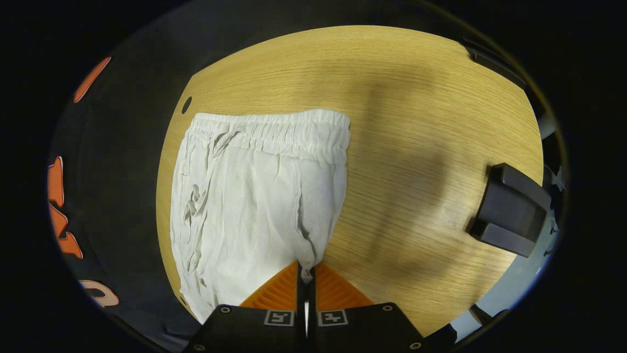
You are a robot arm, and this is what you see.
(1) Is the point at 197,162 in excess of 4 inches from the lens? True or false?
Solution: true
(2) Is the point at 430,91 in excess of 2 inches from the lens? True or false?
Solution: true
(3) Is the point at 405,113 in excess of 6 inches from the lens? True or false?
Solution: false
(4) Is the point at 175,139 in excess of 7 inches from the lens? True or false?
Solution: true
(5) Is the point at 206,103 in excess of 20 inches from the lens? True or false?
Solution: false
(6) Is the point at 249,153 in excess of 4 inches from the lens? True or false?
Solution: true
